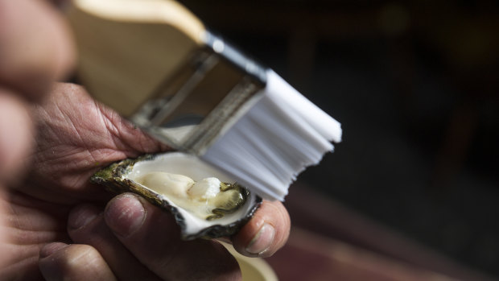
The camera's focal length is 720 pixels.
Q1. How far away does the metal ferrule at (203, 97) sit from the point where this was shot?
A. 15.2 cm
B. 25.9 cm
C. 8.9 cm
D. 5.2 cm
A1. B

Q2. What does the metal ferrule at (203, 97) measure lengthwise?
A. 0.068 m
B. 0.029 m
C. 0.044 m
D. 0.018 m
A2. C

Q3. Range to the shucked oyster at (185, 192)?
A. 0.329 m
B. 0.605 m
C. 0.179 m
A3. A

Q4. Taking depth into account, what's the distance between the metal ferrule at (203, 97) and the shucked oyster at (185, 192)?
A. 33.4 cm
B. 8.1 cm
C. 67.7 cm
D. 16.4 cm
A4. B

